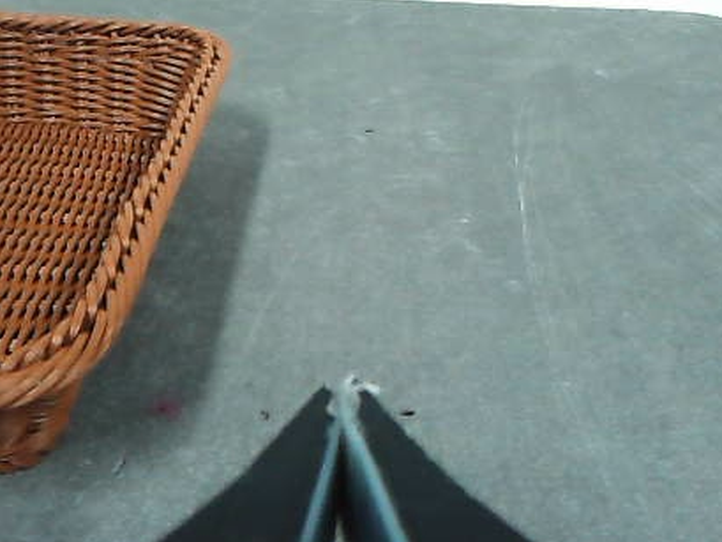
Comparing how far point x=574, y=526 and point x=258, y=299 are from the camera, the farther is point x=258, y=299.
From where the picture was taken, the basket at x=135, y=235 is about 26.7 cm away.
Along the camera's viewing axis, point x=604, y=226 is 41.3 cm out.
